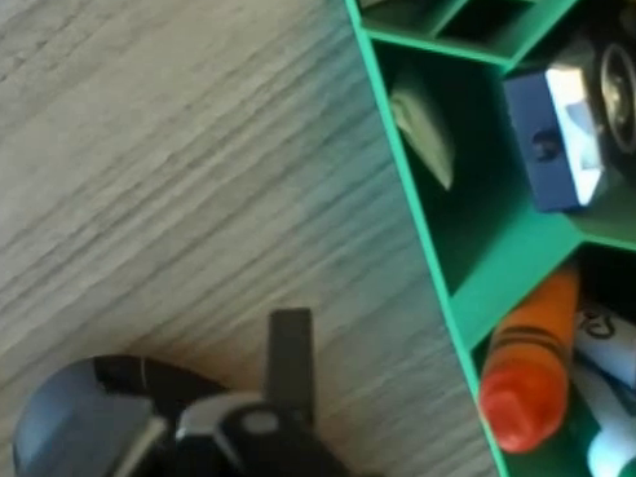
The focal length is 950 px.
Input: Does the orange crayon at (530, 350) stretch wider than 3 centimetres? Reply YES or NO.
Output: NO
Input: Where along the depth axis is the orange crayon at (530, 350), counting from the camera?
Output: Approximately 158 millimetres.
